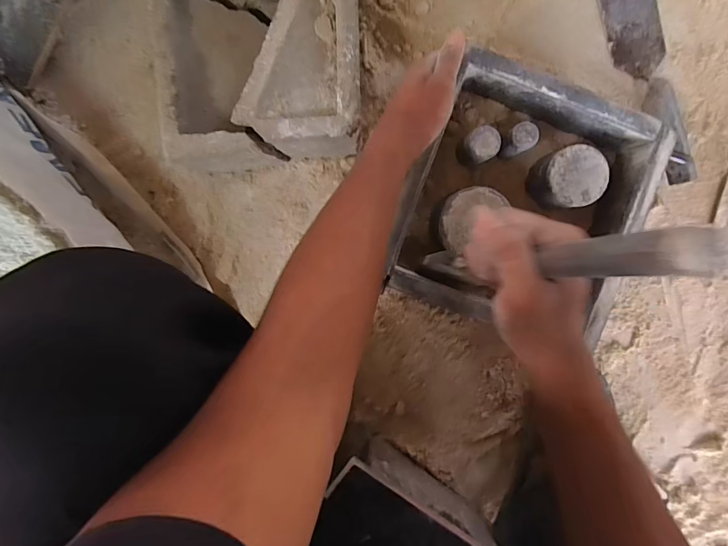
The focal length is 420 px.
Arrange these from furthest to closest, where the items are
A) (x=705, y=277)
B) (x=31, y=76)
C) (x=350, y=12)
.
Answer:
(x=705, y=277) > (x=31, y=76) > (x=350, y=12)

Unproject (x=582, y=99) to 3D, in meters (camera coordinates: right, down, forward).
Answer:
(0.210, -0.166, 0.388)

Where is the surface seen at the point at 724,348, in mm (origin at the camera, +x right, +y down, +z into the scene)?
(476, 98, 551)

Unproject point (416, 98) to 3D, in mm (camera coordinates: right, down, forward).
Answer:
(45, -151, 351)

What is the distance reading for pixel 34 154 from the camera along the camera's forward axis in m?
0.438

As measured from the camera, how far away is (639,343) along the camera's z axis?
1.797 ft

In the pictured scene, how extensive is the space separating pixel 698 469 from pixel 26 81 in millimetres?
979

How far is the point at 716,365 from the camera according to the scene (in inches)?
21.73

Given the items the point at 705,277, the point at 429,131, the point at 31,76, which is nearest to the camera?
the point at 429,131

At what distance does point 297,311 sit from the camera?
211 mm

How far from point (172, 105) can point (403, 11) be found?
0.289m

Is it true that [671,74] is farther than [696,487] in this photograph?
No

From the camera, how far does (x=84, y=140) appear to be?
49.8 cm

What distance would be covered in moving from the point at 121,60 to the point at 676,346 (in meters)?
0.793

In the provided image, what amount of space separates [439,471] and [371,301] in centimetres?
38.7

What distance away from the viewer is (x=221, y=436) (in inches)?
6.71

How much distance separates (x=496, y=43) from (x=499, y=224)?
358mm

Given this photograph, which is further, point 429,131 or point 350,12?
point 350,12

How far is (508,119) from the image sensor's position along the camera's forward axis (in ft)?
1.450

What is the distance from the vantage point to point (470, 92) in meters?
0.435

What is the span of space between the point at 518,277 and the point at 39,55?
570 mm

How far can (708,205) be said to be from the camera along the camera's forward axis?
0.518m

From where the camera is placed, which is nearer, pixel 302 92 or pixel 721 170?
pixel 302 92
